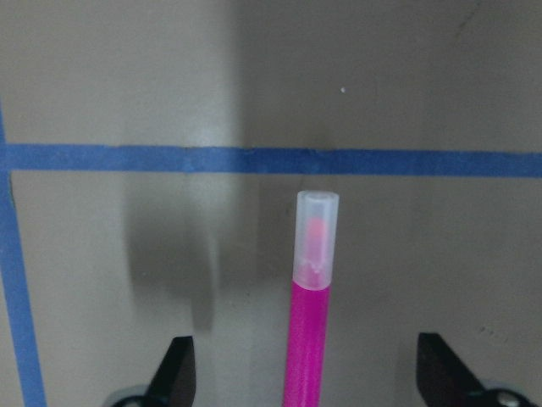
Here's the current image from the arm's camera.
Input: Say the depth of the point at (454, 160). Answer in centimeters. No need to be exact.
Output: 15
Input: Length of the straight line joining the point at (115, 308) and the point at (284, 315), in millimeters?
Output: 71
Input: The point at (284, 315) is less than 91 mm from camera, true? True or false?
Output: False
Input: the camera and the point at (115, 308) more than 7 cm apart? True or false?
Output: True
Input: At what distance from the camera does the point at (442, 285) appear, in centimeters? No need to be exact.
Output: 17
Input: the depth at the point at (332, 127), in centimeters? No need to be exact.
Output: 15
